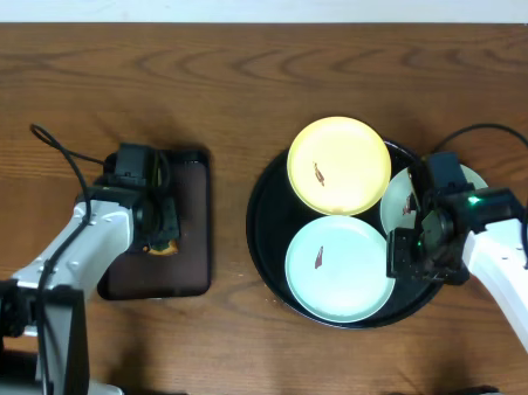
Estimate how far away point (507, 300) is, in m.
0.50
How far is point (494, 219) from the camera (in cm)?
54.1
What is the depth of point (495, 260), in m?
0.51
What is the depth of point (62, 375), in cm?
44.3
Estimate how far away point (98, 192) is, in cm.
65.5
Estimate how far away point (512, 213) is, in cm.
54.4
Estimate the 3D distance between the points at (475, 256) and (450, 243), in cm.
4.8
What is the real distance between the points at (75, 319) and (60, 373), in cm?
4.5
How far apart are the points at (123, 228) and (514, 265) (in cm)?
40.9
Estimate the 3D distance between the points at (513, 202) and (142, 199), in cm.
42.3
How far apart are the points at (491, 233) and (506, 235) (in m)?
0.01
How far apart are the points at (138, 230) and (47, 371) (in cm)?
25.2
